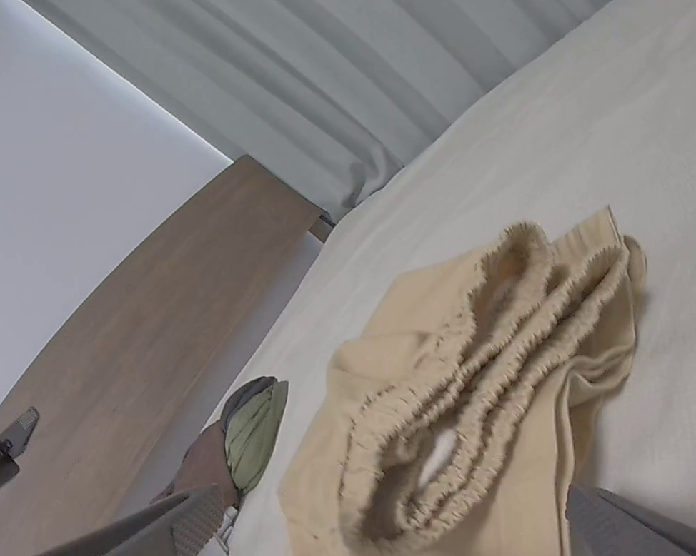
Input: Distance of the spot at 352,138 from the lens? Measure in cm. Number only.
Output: 122.1
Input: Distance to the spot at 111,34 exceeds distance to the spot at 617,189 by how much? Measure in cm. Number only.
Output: 97.4
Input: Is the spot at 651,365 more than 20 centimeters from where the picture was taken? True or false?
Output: false
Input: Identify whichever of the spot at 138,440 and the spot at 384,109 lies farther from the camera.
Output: spot at 384,109
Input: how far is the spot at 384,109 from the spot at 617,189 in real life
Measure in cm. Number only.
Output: 101.6
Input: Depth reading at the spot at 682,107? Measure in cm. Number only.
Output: 19.8
